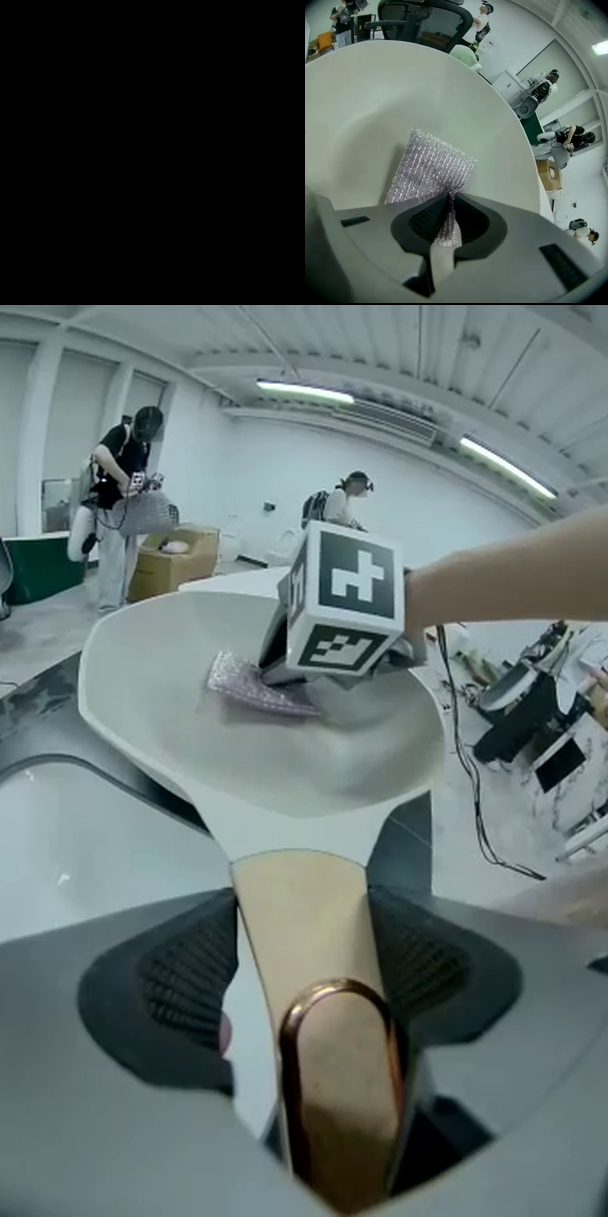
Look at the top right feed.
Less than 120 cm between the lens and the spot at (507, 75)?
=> no
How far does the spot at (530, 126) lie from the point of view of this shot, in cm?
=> It's 208.3 cm away.
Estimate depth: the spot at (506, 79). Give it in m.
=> The depth is 1.788 m.
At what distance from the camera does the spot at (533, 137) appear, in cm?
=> Roughly 219.6 cm.
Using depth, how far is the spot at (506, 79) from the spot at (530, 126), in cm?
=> ~144.6 cm
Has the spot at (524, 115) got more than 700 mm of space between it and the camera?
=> yes
